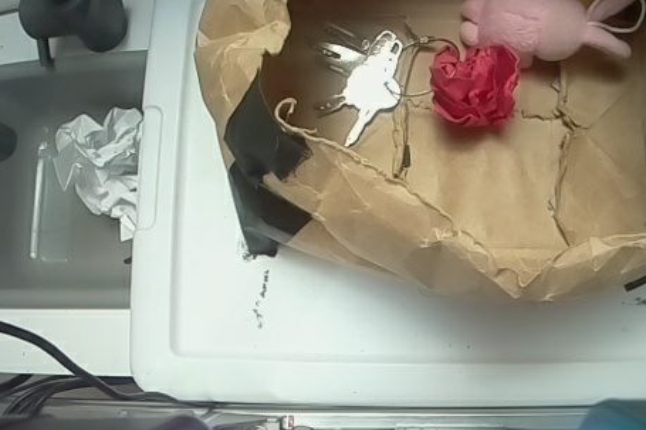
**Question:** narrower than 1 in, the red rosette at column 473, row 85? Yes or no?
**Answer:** No.

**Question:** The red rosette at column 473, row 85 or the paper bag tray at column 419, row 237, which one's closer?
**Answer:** The paper bag tray.

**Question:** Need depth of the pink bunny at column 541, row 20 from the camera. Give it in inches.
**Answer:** 10.5 in.

